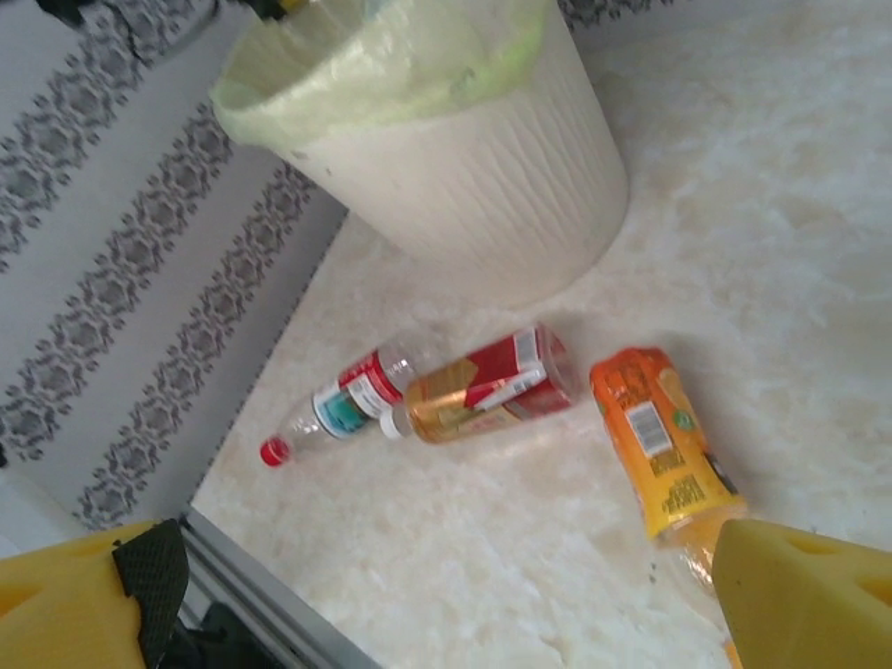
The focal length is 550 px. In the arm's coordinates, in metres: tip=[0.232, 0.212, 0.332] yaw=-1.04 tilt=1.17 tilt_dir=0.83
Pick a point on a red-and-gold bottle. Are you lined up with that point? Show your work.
Red-and-gold bottle: pixel (488, 390)
Going straight down, the gripper lands: below the picture
Offset right in the picture ~ -0.136 m
Offset up in the picture ~ 0.198 m
Picture right, in the arm's axes = (cos(yaw), sin(yaw)) = (cos(-1.04), sin(-1.04)) = (0.506, -0.862)
Picture up, in the arm's axes = (-sin(yaw), cos(yaw)) = (0.862, 0.506)
Move = offset right * picture right + offset up * picture up = -0.136 * (0.506, -0.862) + 0.198 * (0.862, 0.506) = (0.102, 0.217) m
Target = tip + move = (0.232, 0.212) + (0.102, 0.217) = (0.334, 0.429) m
Length of the move = sqrt(0.102**2 + 0.217**2) = 0.240 m
Lined up (within 0.02 m)? 0.240 >= 0.02, so no
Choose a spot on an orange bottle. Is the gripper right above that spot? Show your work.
Orange bottle: pixel (655, 439)
Going straight down, the gripper lands: below the picture
Offset right in the picture ~ -0.018 m
Offset up in the picture ~ 0.125 m
Picture right, in the arm's axes = (cos(yaw), sin(yaw)) = (cos(-1.04), sin(-1.04)) = (0.506, -0.862)
Picture up, in the arm's axes = (-sin(yaw), cos(yaw)) = (0.862, 0.506)
Move = offset right * picture right + offset up * picture up = -0.018 * (0.506, -0.862) + 0.125 * (0.862, 0.506) = (0.099, 0.079) m
Target = tip + move = (0.232, 0.212) + (0.099, 0.079) = (0.331, 0.291) m
Length of the move = sqrt(0.099**2 + 0.079**2) = 0.127 m
Lined up (within 0.02 m)? 0.127 >= 0.02, so no
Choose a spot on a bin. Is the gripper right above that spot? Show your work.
Bin: pixel (474, 181)
Going straight down, the gripper lands: below the picture
Offset right in the picture ~ -0.076 m
Offset up in the picture ~ 0.305 m
Picture right, in the arm's axes = (cos(yaw), sin(yaw)) = (cos(-1.04), sin(-1.04)) = (0.506, -0.862)
Picture up, in the arm's axes = (-sin(yaw), cos(yaw)) = (0.862, 0.506)
Move = offset right * picture right + offset up * picture up = -0.076 * (0.506, -0.862) + 0.305 * (0.862, 0.506) = (0.224, 0.220) m
Target = tip + move = (0.232, 0.212) + (0.224, 0.220) = (0.456, 0.432) m
Length of the move = sqrt(0.224**2 + 0.220**2) = 0.314 m
Lined up (within 0.02 m)? 0.314 >= 0.02, so no
